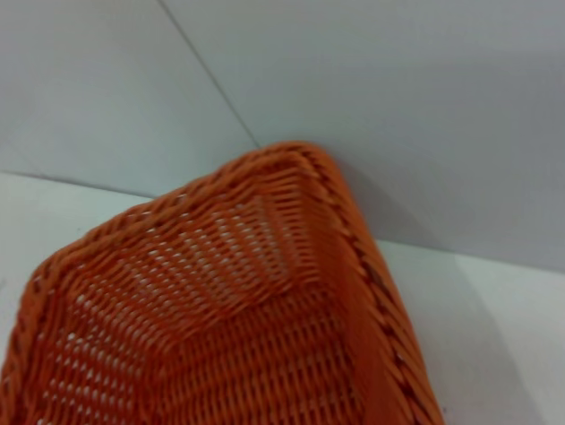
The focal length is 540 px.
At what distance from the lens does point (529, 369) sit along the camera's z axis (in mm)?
315

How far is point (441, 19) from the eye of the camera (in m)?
0.221

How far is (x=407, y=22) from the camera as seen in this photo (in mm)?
228

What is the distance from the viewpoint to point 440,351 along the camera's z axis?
1.123ft

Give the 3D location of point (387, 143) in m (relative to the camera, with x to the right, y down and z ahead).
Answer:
(0.058, -0.038, 0.299)

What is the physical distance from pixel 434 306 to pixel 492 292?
1.48 inches

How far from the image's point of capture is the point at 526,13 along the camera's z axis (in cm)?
20.3

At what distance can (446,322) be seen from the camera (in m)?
0.353

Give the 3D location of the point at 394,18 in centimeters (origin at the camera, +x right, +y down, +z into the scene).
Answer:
(4.7, -8.2, 22.9)

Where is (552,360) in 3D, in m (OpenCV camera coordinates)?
(0.156, 0.085, 0.313)

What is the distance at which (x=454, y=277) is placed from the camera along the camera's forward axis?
37.0 centimetres

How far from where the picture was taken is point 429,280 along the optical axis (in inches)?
14.65

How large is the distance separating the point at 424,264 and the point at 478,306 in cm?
4.6

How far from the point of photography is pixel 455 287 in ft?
1.198
